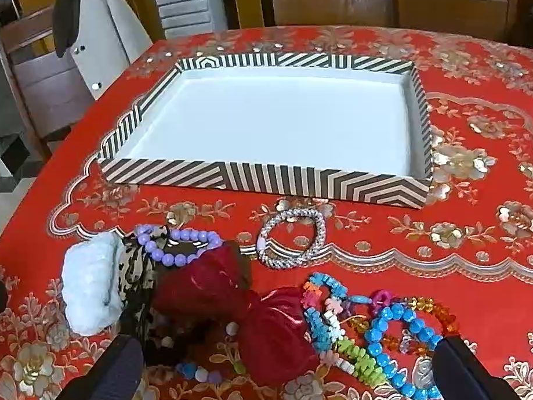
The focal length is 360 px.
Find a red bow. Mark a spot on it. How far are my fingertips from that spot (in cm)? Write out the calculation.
Where the fingertips would meet: pixel (285, 337), depth ≈ 12.9 cm
Red bow: pixel (203, 289), depth ≈ 22.5 cm
Ahead = object depth − fingertip depth = 22.5 − 12.9 = 9.6 cm
Right of the fingertips ≈ -5.2 cm
Down from the fingertips ≈ -0.4 cm
Straight-line distance = √(ahead² + right² + down²) = √(9.6² + (-5.2)² + (-0.4)²) = 10.9 cm
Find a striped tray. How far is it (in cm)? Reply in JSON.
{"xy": [399, 134], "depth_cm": 35.6}
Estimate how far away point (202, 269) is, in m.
0.234
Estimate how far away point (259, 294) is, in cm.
26.2
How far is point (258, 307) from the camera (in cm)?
23.2
